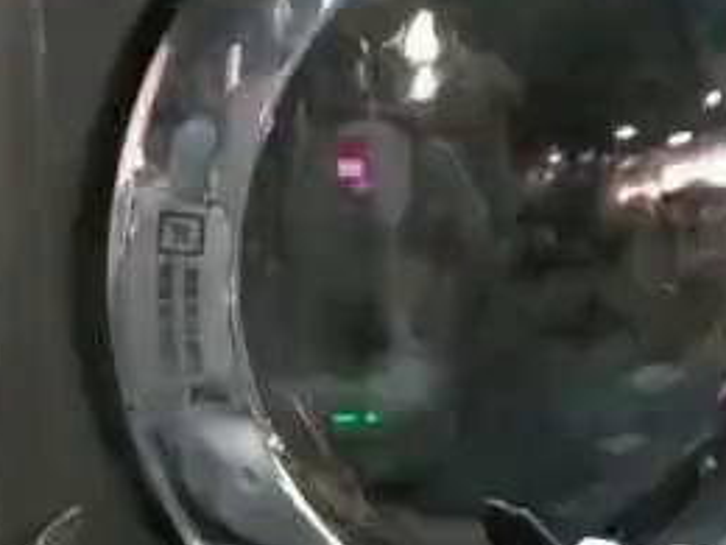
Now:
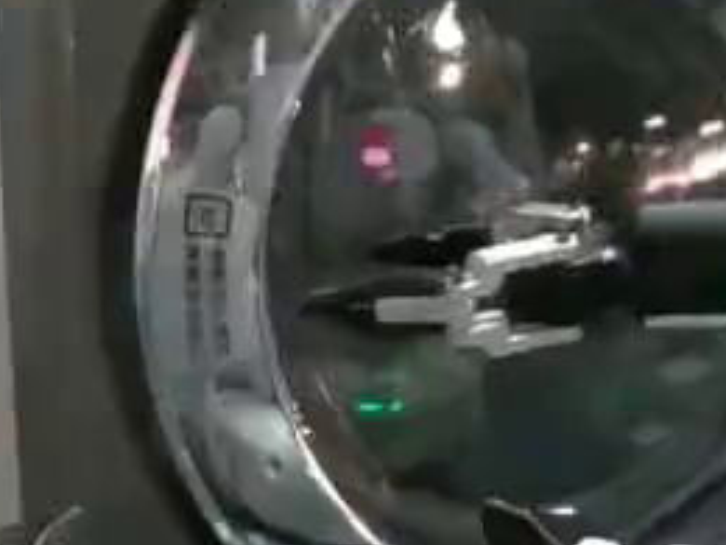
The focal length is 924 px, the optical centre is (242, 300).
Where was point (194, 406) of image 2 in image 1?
[167, 420]
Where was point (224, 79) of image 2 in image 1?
[200, 90]
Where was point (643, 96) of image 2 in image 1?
[613, 109]
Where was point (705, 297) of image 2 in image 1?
moved
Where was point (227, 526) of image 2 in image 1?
[200, 540]
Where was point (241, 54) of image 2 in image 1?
[216, 66]
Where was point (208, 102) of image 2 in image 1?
[182, 112]
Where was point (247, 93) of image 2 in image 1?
[222, 105]
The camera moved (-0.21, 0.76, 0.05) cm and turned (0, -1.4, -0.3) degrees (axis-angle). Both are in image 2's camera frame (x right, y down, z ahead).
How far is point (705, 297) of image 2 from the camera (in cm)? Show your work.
Same point in image 1: it moved, so can't triangulate
Depth by eye ≈ 35.2 cm
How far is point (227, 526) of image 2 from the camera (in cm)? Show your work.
Same point in image 1: (200, 540)
Lens distortion: small
With the camera's turn undone = (200, 540) rotated by (0, 1.4, 0.3) degrees = (221, 540)
Parallax in y = 540 − 526 = 14 px
Pixels from centre = 540 − 300 = 240 px
Depth = (focal length × move down − pixels from centre × move ahead) ÷ parallax = (924 × 0.76 − 240 × 0.05) ÷ 14 = (702.24 − 12) ÷ 14 = 690.24 ÷ 14 = 49.3 cm
